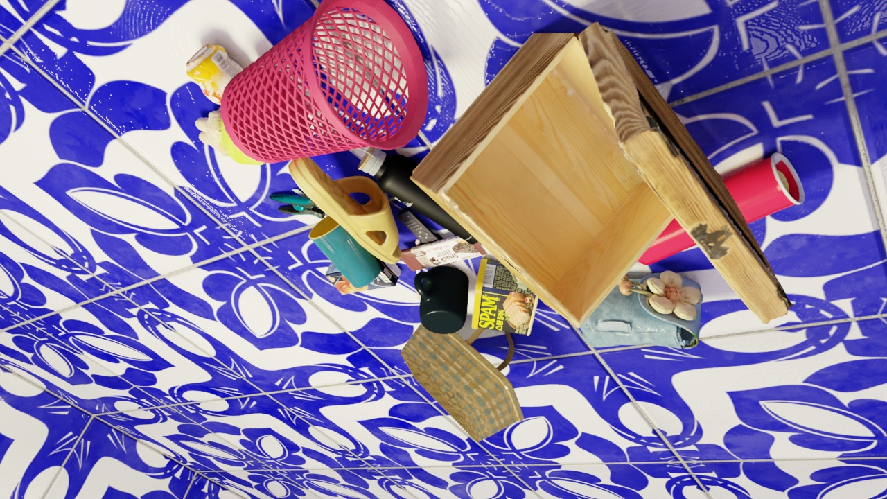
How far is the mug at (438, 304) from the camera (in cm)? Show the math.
Opposite edges: (441, 265), (441, 333)
Physical size parallel to the image plane: about 12.0 cm
Size in pixels = 333 - 265 = 68 px
Focal length: about 640 px
Distance = focal length * physical size / size in pixels = 640 * 12.0 / 68 = 112.9 cm
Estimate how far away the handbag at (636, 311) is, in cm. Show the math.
Opposite edges: (580, 326), (701, 325)
Physical size parallel to the image plane: about 19.0 cm
Size in pixels = sqrt((701 - 580)^2 + (326 - 325)^2) = 121 px
Distance = focal length * physical size / size in pixels = 640 * 19.0 / 121 = 100.5 cm
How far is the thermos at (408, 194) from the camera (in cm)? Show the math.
Opposite edges: (367, 148), (476, 243)
Physical size parallel to the image plane: about 21.6 cm
Size in pixels = sqrt((476 - 367)^2 + (243 - 148)^2) = 145 px
Distance = focal length * physical size / size in pixels = 640 * 21.6 / 145 = 95.3 cm
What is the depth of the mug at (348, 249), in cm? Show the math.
Opposite edges: (317, 223), (372, 280)
Physical size parallel to the image plane: about 13.5 cm
Size in pixels = sqrt((372 - 317)^2 + (280 - 223)^2) = 79 px
Distance = focal length * physical size / size in pixels = 640 * 13.5 / 79 = 109.4 cm
